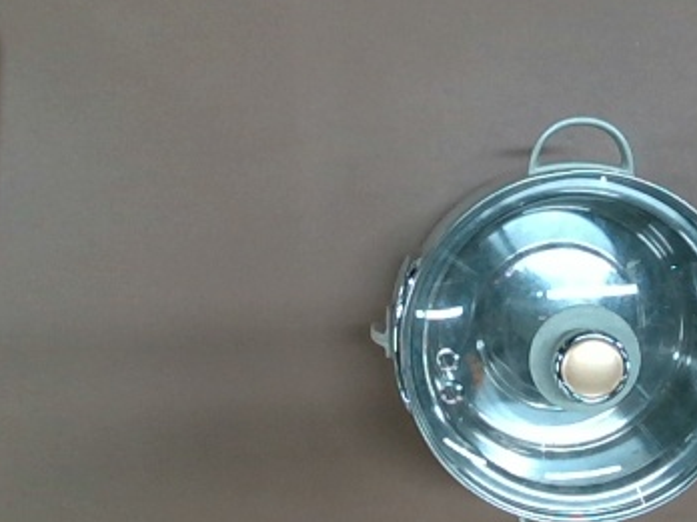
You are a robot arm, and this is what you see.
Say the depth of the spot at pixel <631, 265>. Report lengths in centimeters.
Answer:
That's 56.7 cm.
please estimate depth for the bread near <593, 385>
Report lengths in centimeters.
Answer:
I don't see the bread anywhere in the frame.
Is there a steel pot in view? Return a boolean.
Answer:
True
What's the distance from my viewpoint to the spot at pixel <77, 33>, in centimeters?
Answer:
66.4 cm or so.
